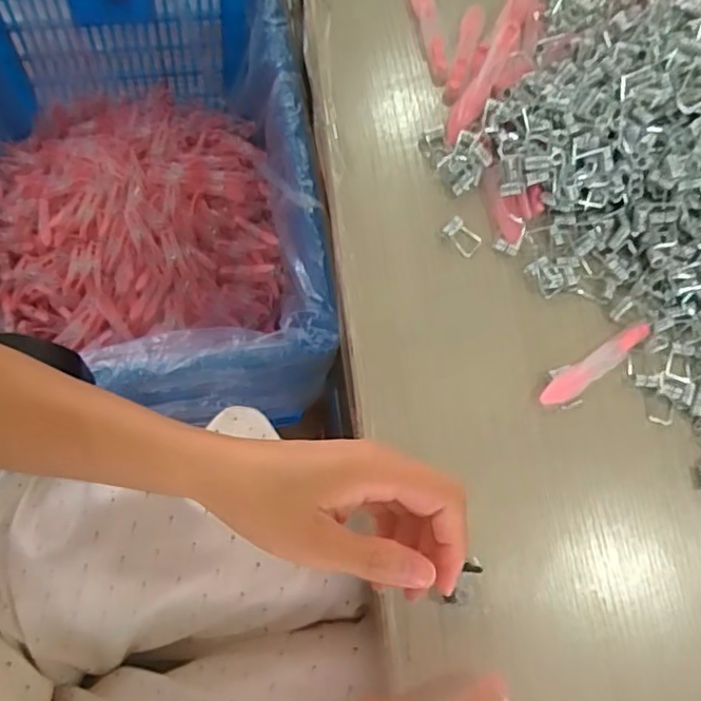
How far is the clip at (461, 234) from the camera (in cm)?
37.3
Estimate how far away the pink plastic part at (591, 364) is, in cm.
35.3
